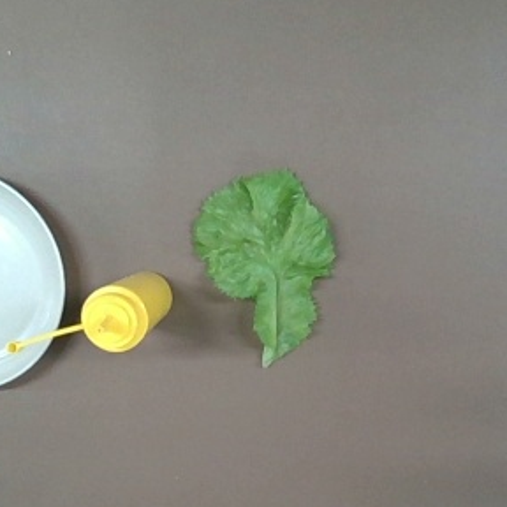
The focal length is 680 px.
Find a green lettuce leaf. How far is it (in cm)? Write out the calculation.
Pixel: (263, 238)
Edges: (230, 185), (313, 322)
Size in pixels = √((313 − 230)² + (322 − 185)²) = 160 px
True size ≈ 14.1 cm
Distance from the camera = focal length × true size ÷ size in pixels = 680 × 14.1 ÷ 160 = 59.9 cm
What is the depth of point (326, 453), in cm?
64.9
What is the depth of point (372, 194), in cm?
60.2
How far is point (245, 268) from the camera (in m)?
0.60
